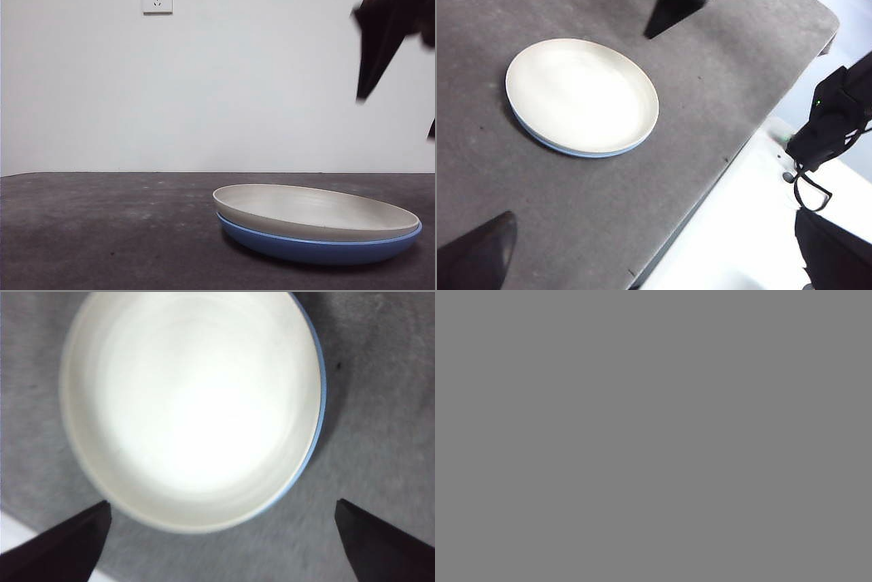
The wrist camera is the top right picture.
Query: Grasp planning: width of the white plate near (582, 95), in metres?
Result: 0.207 m wide.
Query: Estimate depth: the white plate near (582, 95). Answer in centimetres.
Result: It's about 53.4 cm away.
